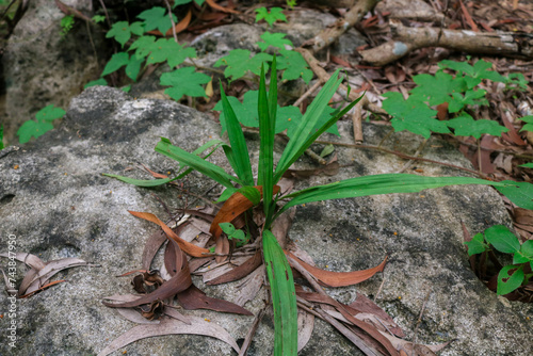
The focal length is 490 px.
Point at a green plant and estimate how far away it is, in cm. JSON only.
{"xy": [451, 97], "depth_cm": 86.2}
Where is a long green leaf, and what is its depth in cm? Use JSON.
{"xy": [377, 187], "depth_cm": 62.1}
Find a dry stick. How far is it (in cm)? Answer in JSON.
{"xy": [400, 154], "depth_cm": 81.2}
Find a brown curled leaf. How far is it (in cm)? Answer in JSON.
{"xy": [339, 275], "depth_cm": 63.2}
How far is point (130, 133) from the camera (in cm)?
80.5
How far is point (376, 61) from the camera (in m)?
1.088
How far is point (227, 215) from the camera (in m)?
0.641
